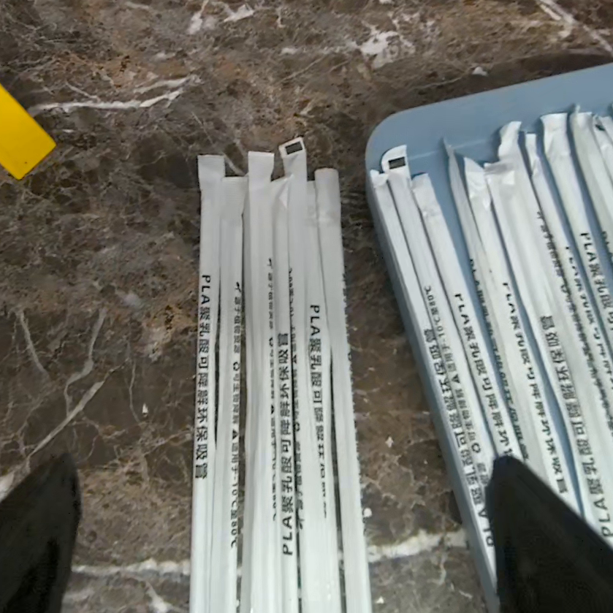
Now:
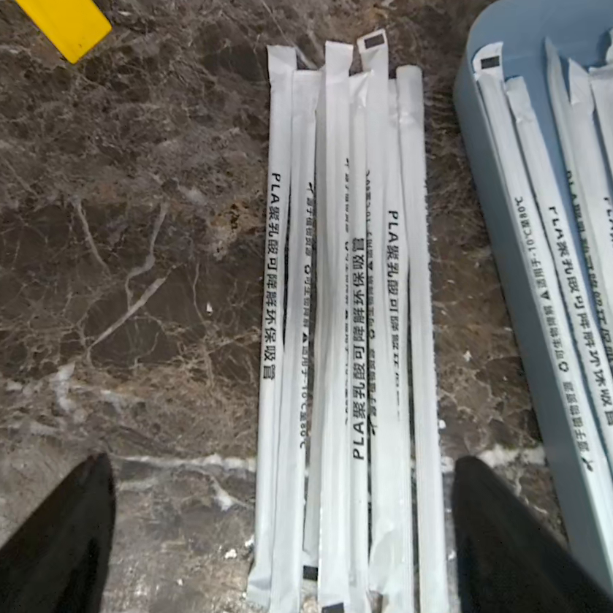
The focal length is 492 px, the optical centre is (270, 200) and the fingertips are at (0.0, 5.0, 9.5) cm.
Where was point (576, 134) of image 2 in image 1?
[475, 225]
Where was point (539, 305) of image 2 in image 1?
[451, 389]
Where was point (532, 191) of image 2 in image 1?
[440, 280]
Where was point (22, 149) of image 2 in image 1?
out of view
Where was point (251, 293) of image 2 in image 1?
[184, 392]
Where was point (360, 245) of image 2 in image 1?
[284, 340]
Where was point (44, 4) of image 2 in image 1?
out of view
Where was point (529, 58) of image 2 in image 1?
[431, 156]
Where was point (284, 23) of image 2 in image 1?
[213, 133]
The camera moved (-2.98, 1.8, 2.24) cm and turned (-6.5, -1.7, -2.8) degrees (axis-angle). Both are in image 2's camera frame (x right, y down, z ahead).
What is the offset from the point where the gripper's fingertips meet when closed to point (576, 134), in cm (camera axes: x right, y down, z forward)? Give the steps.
In image 1: (475, 225)
Lens distortion: small
Without the rotation = (475, 225) rotated by (6.5, 1.7, 2.8) degrees = (492, 180)
Disparity in x = 492 - 576 = -84 px
Pixels from centre = 492 - 270 = 222 px
Depth = (focal length * move right - pixels from centre * move ahead) / disparity = (492 * (-2.98) - 222 * 2.24) / (-84) = (-1466.16 - 497.28) / (-84) = -1963.44 / (-84) = 23.4 cm
Right of the camera: about 14.5 cm
Down from the camera: about -2.9 cm
From the fingertips = (right, down, depth) - fingertips = (14.5, -2.9, 23.4) - (0.0, 5.0, 9.5) = (14.5, -7.9, 13.9) cm
Between the fingers? no
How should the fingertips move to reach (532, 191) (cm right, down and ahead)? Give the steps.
In image 1: (440, 280)
Lens distortion: small
Without the rotation = (440, 280) rotated by (6.5, 1.7, 2.8) degrees = (451, 233)
Disparity in x = 451 - 532 = -81 px
Pixels from centre = 451 - 270 = 181 px
Depth = (focal length * move right - pixels from centre * move ahead) / disparity = (492 * (-2.98) - 181 * 2.24) / (-81) = (-1466.16 - 405.44) / (-81) = -1871.6 / (-81) = 23.1 cm
Right of the camera = (x - centre x) * depth / focal length = (532 - 270) * 23.1 / 492 = 12.3 cm
Down from the camera = (y - centre y) * depth / focal length = (191 - 200) * 23.1 / 492 = -0.4 cm
From the fingertips = (right, down, depth) - fingertips = (12.3, -0.4, 23.1) - (0.0, 5.0, 9.5) = (12.3, -5.4, 13.6) cm
Between the fingers? no
